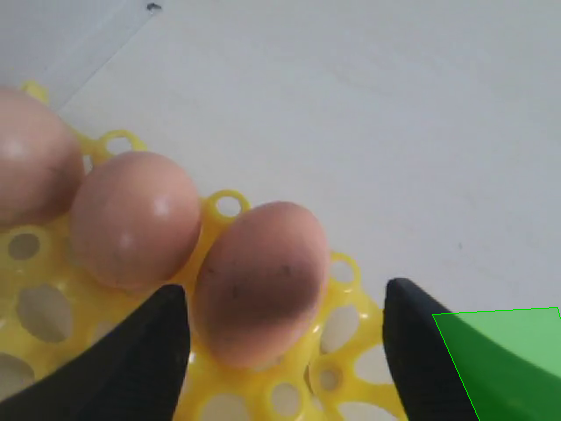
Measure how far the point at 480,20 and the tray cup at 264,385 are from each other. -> Measured in 3D, the distance from the point at 480,20 to the tray cup at 264,385 is 28.0 centimetres.
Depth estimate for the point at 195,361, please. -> The photo places the point at 195,361 at a depth of 14.8 centimetres.
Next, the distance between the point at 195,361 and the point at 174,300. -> The point at 195,361 and the point at 174,300 sit about 5.3 centimetres from each other.
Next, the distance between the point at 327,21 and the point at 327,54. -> A string stretched from the point at 327,21 to the point at 327,54 would measure 2.6 centimetres.
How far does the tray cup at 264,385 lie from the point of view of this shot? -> In this image, the depth of the tray cup at 264,385 is roughly 15.0 centimetres.
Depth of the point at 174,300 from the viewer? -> In camera coordinates, the point at 174,300 has a depth of 10.5 centimetres.
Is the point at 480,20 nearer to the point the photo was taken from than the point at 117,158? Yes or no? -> no
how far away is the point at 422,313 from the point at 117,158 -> The estimated distance from the point at 422,313 to the point at 117,158 is 10.0 centimetres.
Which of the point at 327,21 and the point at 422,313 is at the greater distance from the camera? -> Between the point at 327,21 and the point at 422,313, the one lying at greater depth is the point at 327,21.
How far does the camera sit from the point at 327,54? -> In this image, the depth of the point at 327,54 is roughly 26.2 centimetres.
